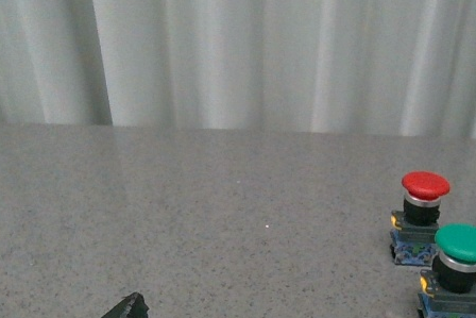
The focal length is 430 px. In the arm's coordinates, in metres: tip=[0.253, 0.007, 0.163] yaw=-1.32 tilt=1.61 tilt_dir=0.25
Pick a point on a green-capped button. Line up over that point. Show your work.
Green-capped button: pixel (457, 279)
Where the gripper would land: below the picture
Gap right in the picture ≈ 0.111 m
Gap up in the picture ≈ 0.142 m
Picture right, in the arm's axes = (cos(yaw), sin(yaw)) = (cos(-1.32), sin(-1.32)) = (0.248, -0.969)
Picture up, in the arm's axes = (-sin(yaw), cos(yaw)) = (0.969, 0.248)
Move = gap right * picture right + gap up * picture up = 0.111 * (0.248, -0.969) + 0.142 * (0.969, 0.248) = (0.165, -0.072) m
Goal = tip + move = (0.253, 0.007) + (0.165, -0.072) = (0.418, -0.065) m
Length of the move = sqrt(0.165^2 + (-0.072)^2) = 0.180 m
Lined up to begin with (within 0.02 m)? 0.180 >= 0.02, so no
